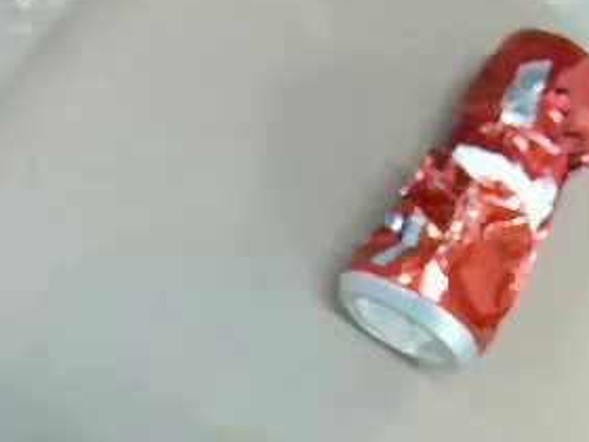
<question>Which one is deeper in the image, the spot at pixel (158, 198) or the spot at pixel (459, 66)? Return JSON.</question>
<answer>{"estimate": "spot at pixel (459, 66)"}</answer>
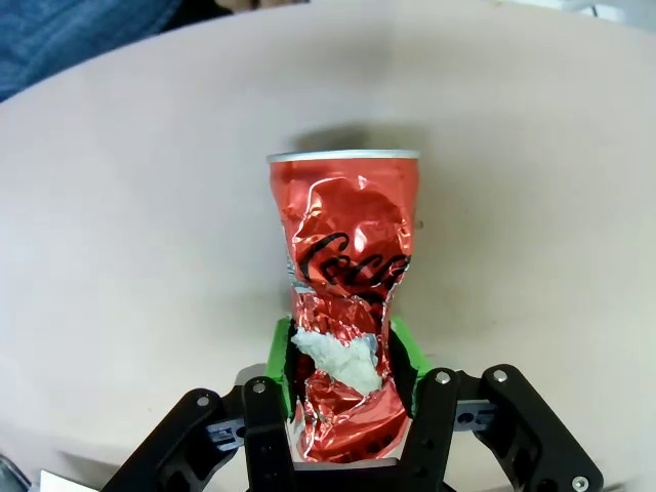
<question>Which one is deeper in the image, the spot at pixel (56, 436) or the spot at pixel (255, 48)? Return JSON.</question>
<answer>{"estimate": "spot at pixel (56, 436)"}</answer>
